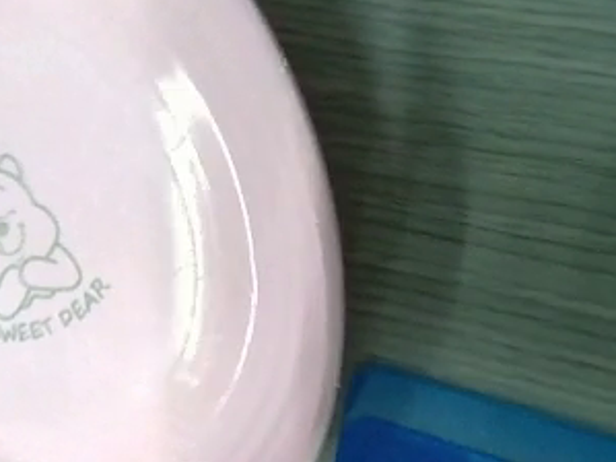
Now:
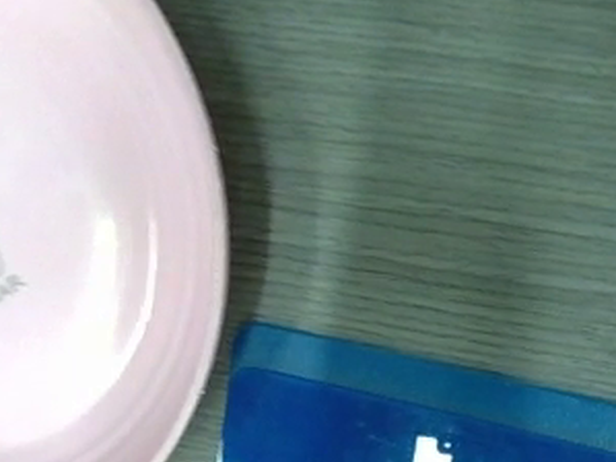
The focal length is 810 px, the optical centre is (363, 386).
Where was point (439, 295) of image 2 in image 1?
[609, 352]
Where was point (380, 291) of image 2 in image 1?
[532, 341]
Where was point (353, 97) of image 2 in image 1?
[513, 93]
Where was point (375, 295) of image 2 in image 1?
[526, 345]
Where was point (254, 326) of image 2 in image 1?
[372, 369]
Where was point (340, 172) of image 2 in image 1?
[490, 189]
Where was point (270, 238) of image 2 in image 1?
[399, 266]
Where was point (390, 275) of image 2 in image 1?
[547, 322]
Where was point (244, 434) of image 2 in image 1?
out of view
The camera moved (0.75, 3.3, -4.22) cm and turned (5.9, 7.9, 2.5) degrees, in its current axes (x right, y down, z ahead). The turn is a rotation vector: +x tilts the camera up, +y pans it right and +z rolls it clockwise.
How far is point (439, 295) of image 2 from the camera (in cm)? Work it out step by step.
Match in image 1: (609, 352)
Lens distortion: small
With the camera's turn undone = (609, 352) rotated by (-5.9, -7.9, -2.5) degrees = (491, 427)
Shift in y = 427 - 295 = 132 px
Pixels from centre = 427 - 386 = 41 px
Depth = (focal length * move down - pixels from centre * move ahead) / shift = (810 * 3.3 - 41 * (-4.22)) / 132 = (2673 - (-173.02)) / 132 = 2846.02 / 132 = 21.6 cm
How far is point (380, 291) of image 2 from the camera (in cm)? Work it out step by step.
Match in image 1: (532, 341)
Lens distortion: small
With the camera's turn undone = (532, 341) rotated by (-5.9, -7.9, -2.5) degrees = (418, 420)
Shift in y = 420 - 291 = 129 px
Pixels from centre = 420 - 386 = 34 px
Depth = (focal length * move down - pixels from centre * move ahead) / shift = (810 * 3.3 - 34 * (-4.22)) / 129 = (2673 - (-143.48)) / 129 = 2816.48 / 129 = 21.8 cm
